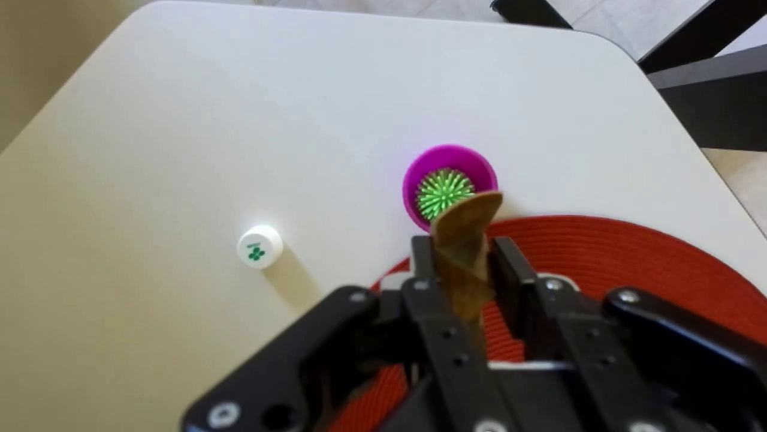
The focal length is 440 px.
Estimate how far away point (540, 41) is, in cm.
28.1
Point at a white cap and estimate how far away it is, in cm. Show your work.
Pixel: (259, 245)
Opposite edges: (244, 262), (275, 231)
Size in the image = √((275 − 244)² + (262 − 231)²) = 44 px
Physical size ≈ 3.2 cm
Distance = focal length × physical size / size in the image = 440 × 3.2 / 44 = 32.0 cm
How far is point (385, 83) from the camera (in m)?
0.298
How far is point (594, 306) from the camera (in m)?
0.121
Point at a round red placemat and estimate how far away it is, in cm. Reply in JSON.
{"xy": [613, 254], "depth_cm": 30.2}
